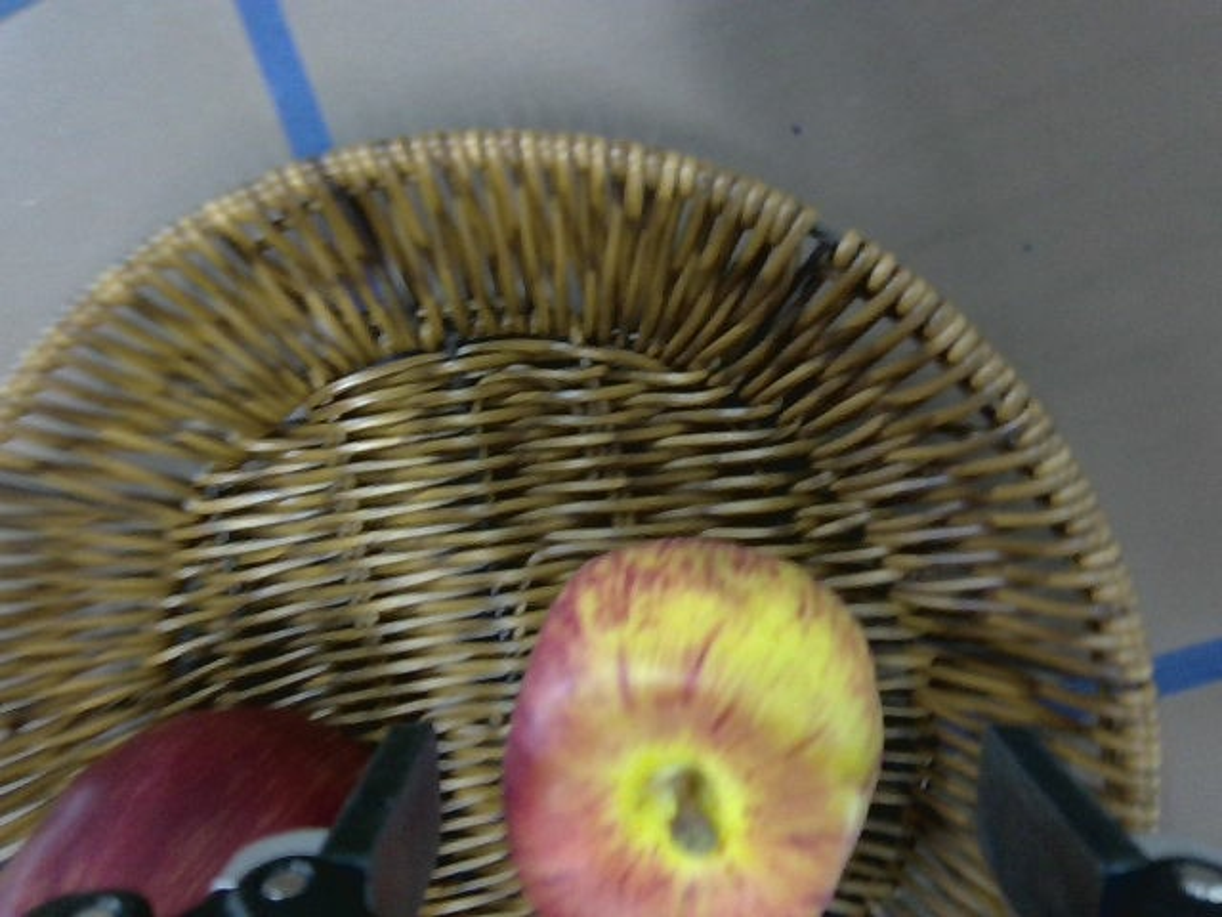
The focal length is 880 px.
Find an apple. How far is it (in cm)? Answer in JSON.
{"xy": [686, 734], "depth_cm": 12.2}
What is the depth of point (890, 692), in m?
0.180
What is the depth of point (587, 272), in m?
0.161
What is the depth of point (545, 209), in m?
0.151
